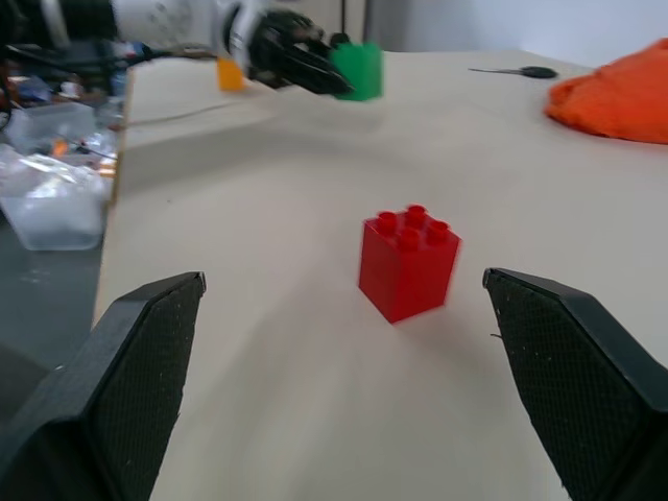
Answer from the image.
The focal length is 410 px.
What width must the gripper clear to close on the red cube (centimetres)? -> About 4.1 centimeters
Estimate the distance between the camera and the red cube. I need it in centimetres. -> About 16.3 centimeters
